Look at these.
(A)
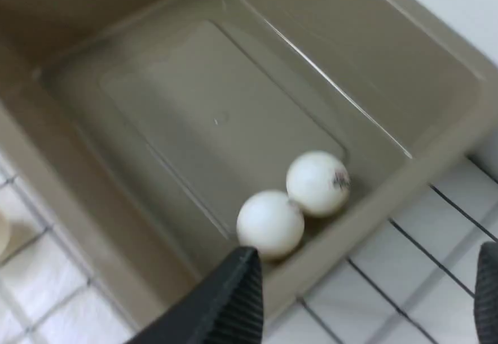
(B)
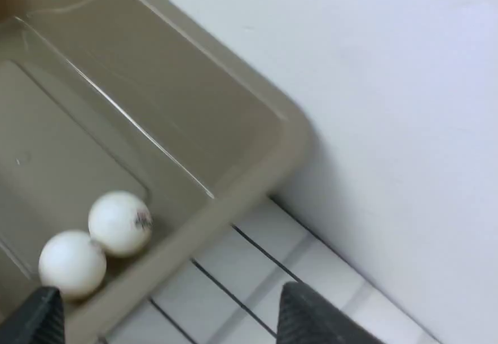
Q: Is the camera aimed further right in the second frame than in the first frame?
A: yes
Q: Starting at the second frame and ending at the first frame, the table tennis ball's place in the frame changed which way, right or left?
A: right
